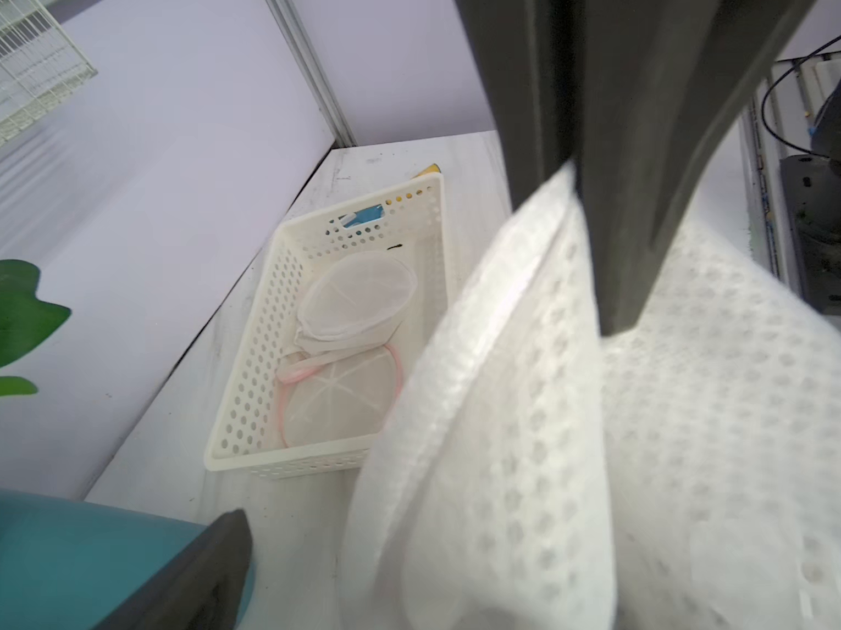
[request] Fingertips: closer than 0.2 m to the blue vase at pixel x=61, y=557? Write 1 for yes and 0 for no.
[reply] 0
